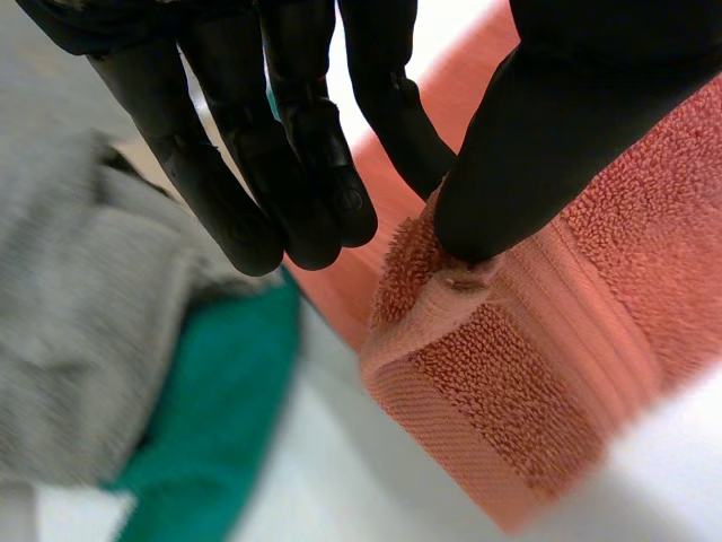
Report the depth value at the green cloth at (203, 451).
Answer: The green cloth at (203, 451) sits about 23.0 centimetres away.
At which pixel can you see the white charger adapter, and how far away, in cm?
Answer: I can't see the white charger adapter here.
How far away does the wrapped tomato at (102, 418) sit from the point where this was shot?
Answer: This image doesn't seem to have a wrapped tomato in it.
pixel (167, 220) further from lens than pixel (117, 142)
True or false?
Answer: False.
